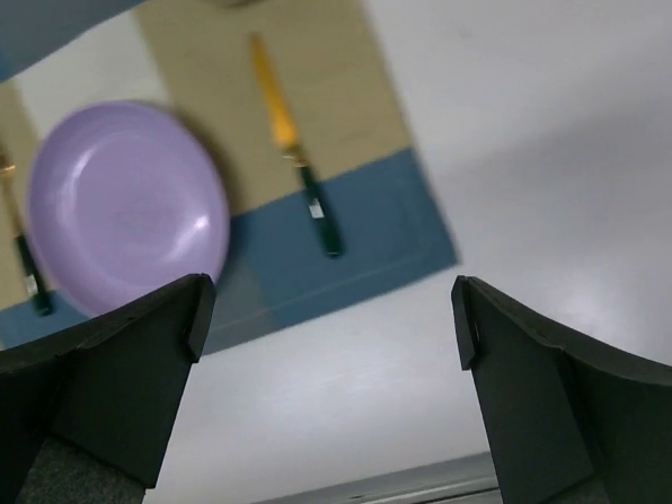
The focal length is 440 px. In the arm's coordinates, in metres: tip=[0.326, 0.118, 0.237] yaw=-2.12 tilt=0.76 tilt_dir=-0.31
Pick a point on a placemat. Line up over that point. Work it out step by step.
Placemat: pixel (73, 35)
Where the gripper would land: (402, 217)
Gap right in the image ≈ -0.293 m
Gap up in the image ≈ 0.157 m
Image right, in the arm's axes = (cos(yaw), sin(yaw)) = (cos(-2.12), sin(-2.12)) = (-0.522, -0.853)
Image up, in the arm's axes = (-sin(yaw), cos(yaw)) = (0.853, -0.522)
Move = gap right × image right + gap up × image up = -0.293 × (-0.522, -0.853) + 0.157 × (0.853, -0.522) = (0.287, 0.168) m
New position = tip + move = (0.326, 0.118) + (0.287, 0.168) = (0.613, 0.286) m
Distance to move = √(0.287² + 0.168²) = 0.333 m
Lined up before the move (within 0.02 m)? 0.333 ≥ 0.02, so no
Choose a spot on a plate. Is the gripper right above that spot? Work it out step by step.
Plate: pixel (129, 215)
Where the gripper would land: (402, 217)
Gap right in the image ≈ -0.250 m
Gap up in the image ≈ -0.003 m
Image right, in the arm's axes = (cos(yaw), sin(yaw)) = (cos(-2.12), sin(-2.12)) = (-0.522, -0.853)
Image up, in the arm's axes = (-sin(yaw), cos(yaw)) = (0.853, -0.522)
Move = gap right × image right + gap up × image up = -0.250 × (-0.522, -0.853) + (-0.003) × (0.853, -0.522) = (0.128, 0.215) m
New position = tip + move = (0.326, 0.118) + (0.128, 0.215) = (0.454, 0.333) m
Distance to move = √(0.128² + 0.215²) = 0.250 m
Lined up (within 0.02 m)? 0.250 ≥ 0.02, so no
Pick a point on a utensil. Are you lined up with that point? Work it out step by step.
Utensil: pixel (282, 121)
Where the gripper would land: (402, 217)
Gap right in the image ≈ -0.101 m
Gap up in the image ≈ 0.079 m
Image right, in the arm's axes = (cos(yaw), sin(yaw)) = (cos(-2.12), sin(-2.12)) = (-0.522, -0.853)
Image up, in the arm's axes = (-sin(yaw), cos(yaw)) = (0.853, -0.522)
Move = gap right × image right + gap up × image up = -0.101 × (-0.522, -0.853) + 0.079 × (0.853, -0.522) = (0.120, 0.045) m
New position = tip + move = (0.326, 0.118) + (0.120, 0.045) = (0.446, 0.163) m
Distance to move = √(0.120² + 0.045²) = 0.128 m
Lined up (within 0.02 m)? 0.128 ≥ 0.02, so no
